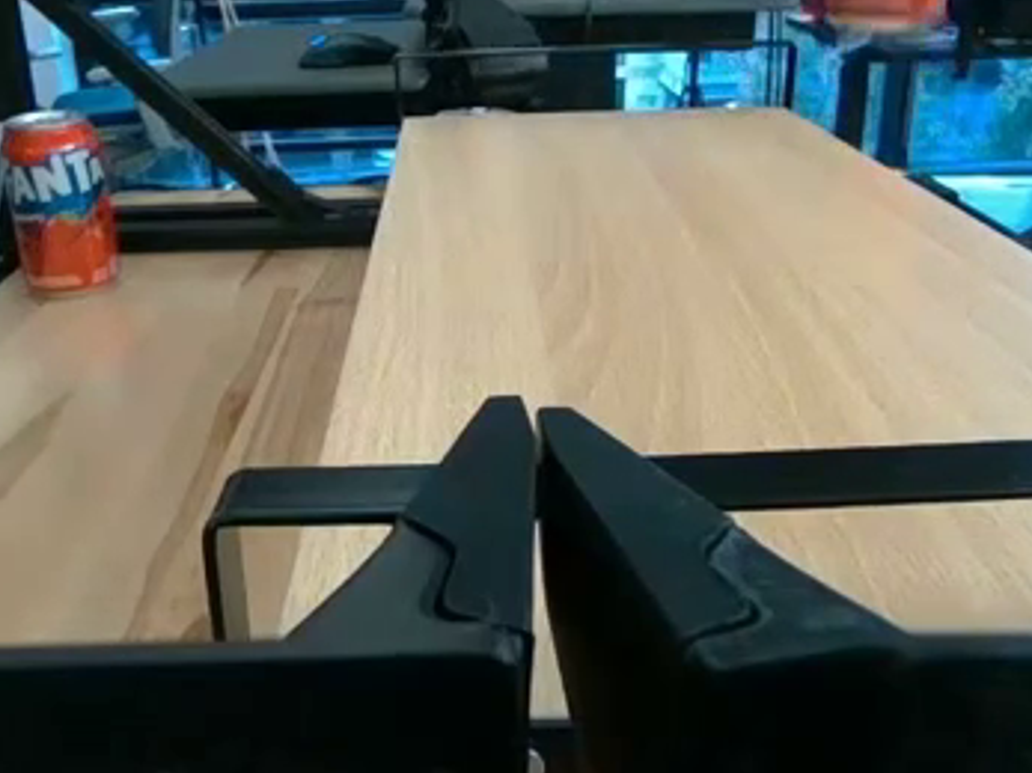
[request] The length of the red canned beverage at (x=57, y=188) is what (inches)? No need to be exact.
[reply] The overall length of the red canned beverage at (x=57, y=188) works out to 5 inches.
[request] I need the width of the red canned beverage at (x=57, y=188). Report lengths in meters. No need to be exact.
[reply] The physical width of the red canned beverage at (x=57, y=188) comes out to 0.06 meters.
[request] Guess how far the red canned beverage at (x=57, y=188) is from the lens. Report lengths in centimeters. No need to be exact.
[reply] The estimated depth of the red canned beverage at (x=57, y=188) from the camera is 67 centimeters.
